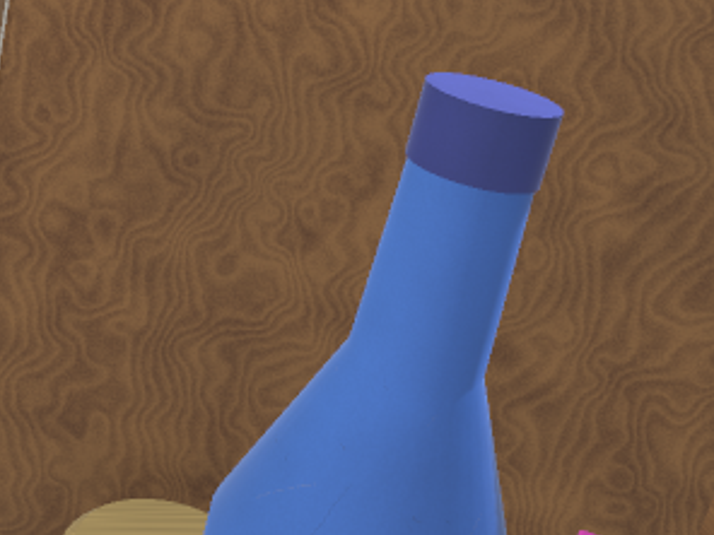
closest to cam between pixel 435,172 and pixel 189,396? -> pixel 435,172
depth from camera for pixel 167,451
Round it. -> 45 cm
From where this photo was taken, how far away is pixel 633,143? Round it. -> 42 cm
